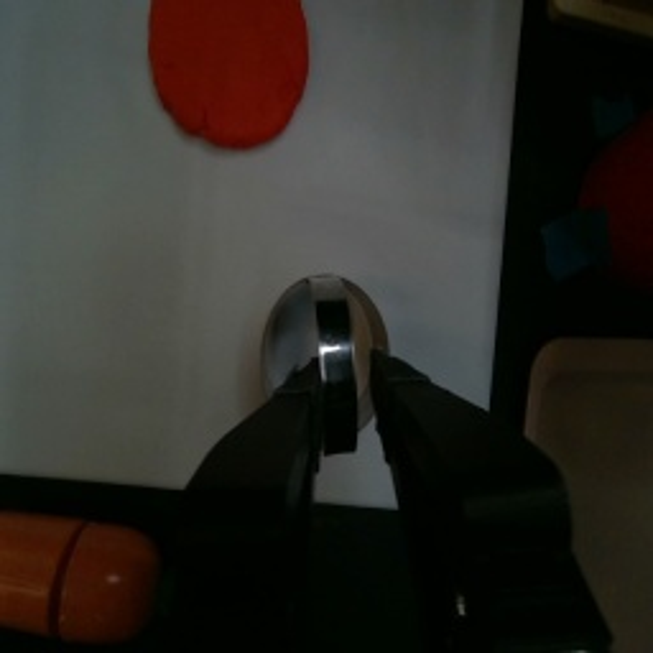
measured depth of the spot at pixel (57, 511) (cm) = 18.5
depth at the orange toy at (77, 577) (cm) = 15.0
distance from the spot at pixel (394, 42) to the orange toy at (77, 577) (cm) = 22.4
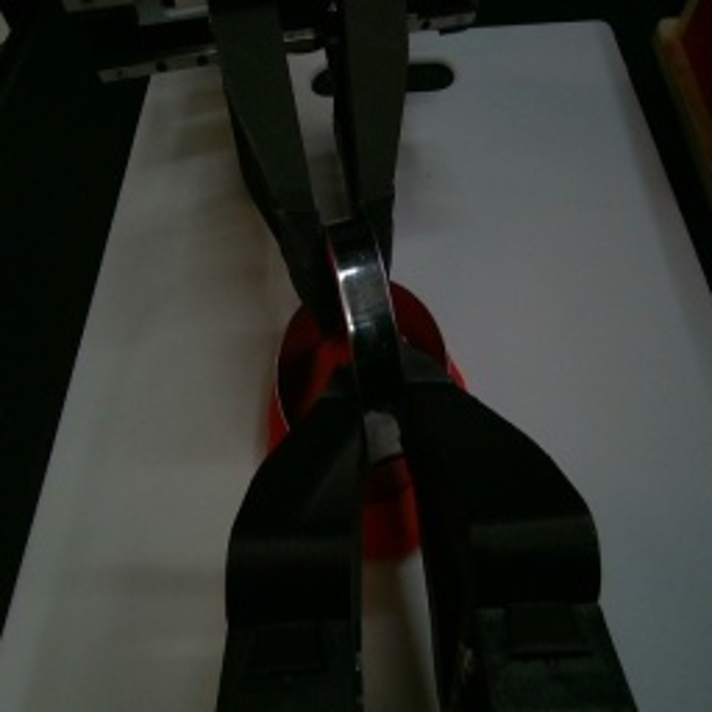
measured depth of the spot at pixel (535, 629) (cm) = 6.8
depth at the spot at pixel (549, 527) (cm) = 7.2
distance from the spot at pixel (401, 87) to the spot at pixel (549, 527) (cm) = 12.8
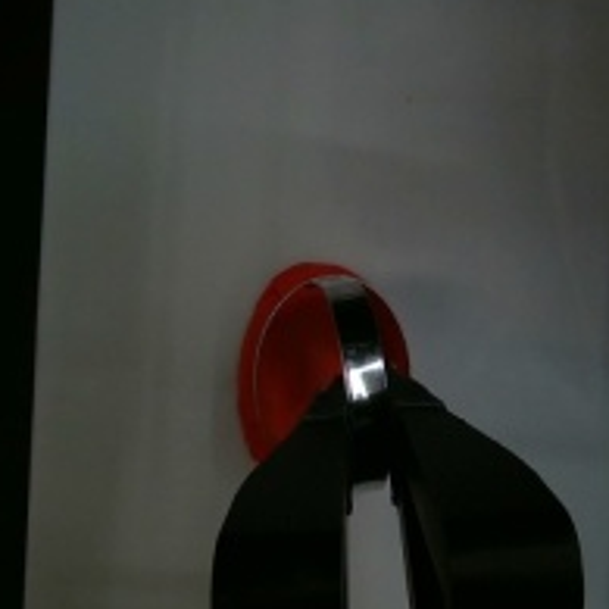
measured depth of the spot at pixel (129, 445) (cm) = 21.8
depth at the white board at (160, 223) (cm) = 22.3
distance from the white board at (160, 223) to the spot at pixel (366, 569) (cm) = 14.9
